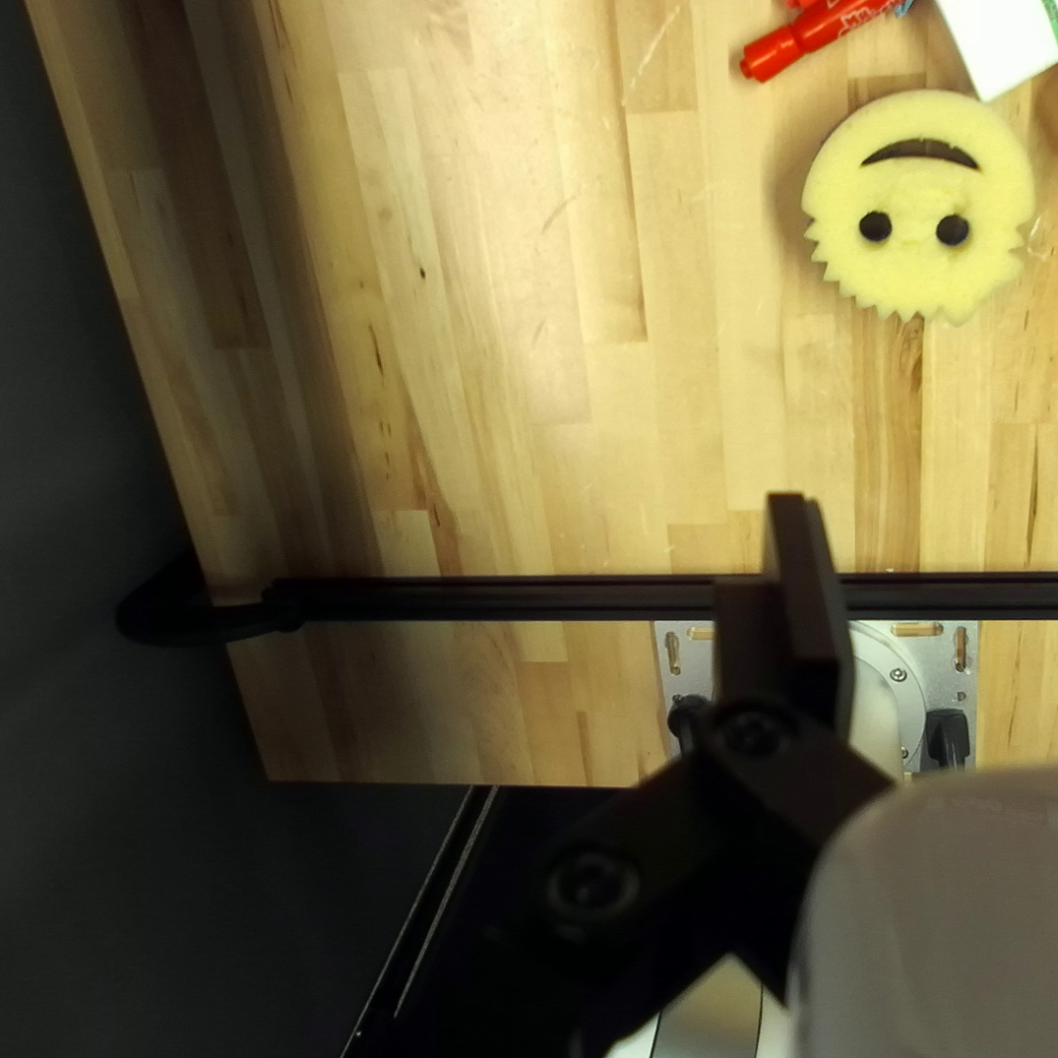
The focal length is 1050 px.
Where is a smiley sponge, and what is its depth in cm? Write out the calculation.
Location: (918, 185)
Edges: (892, 312), (943, 92)
Size in pixels = √((943 - 892)² + (312 - 92)²) = 226 px
Actual size ≈ 9.5 cm
Distance = focal length × actual size / size in pixels = 1050 × 9.5 / 226 = 44.1 cm
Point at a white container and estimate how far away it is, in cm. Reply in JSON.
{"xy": [1011, 40], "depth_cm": 44.0}
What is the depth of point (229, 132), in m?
0.533
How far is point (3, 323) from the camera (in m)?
0.541
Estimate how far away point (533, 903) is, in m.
0.092
